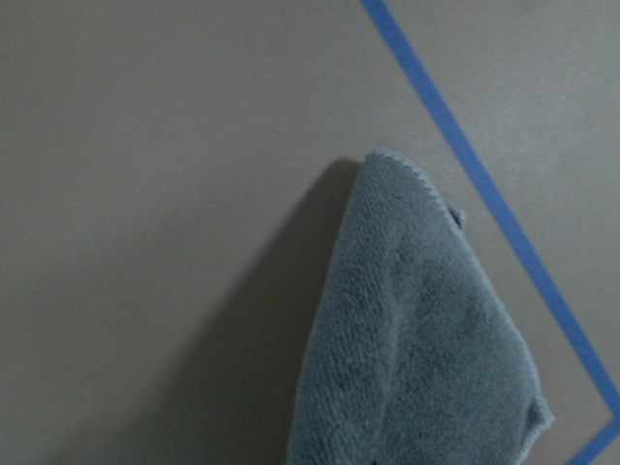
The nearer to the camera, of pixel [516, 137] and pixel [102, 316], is pixel [102, 316].
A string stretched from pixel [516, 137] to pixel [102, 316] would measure 214 mm.
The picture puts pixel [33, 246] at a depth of 175 mm.
